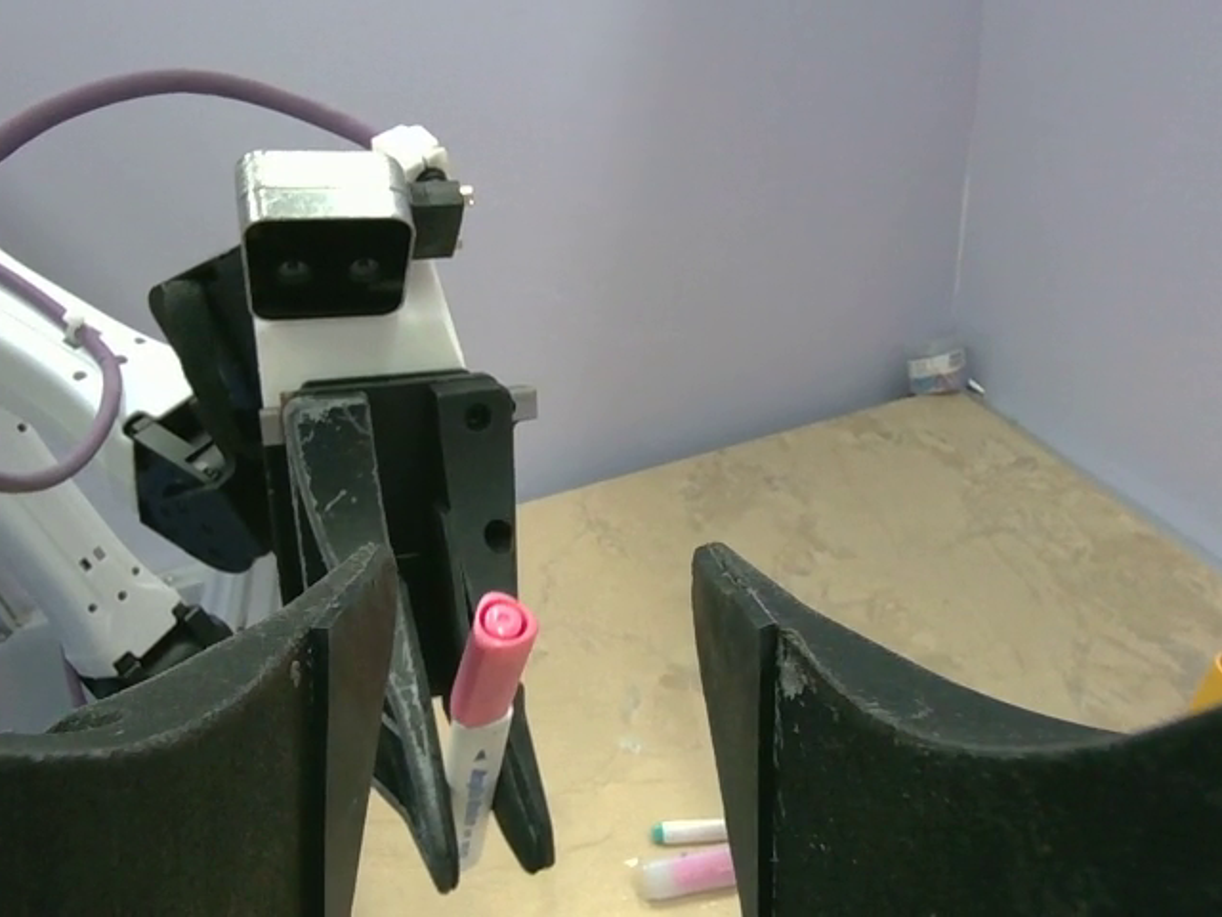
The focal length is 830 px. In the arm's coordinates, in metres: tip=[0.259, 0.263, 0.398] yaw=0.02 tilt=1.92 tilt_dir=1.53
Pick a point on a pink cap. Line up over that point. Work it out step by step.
Pink cap: pixel (505, 625)
Going straight down, the gripper lands: below the picture
Gap right in the picture ≈ -0.009 m
Gap up in the picture ≈ -0.006 m, ignoring height (the point only appears above the landing spot because of the viewpoint)
Picture right, in the arm's axes = (cos(yaw), sin(yaw)) = (cos(0.02), sin(0.02)) = (1.000, 0.020)
Picture up, in the arm's axes = (-sin(yaw), cos(yaw)) = (-0.020, 1.000)
Move = gap right × picture right + gap up × picture up = -0.009 × (1.000, 0.020) + (-0.006) × (-0.020, 1.000) = (-0.009, -0.006) m
New position = tip + move = (0.259, 0.263) + (-0.009, -0.006) = (0.250, 0.257) m
Length of the move = √((-0.009)² + (-0.006)²) = 0.011 m
Lined up already (within 0.02 m)? 0.011 < 0.02, so yes
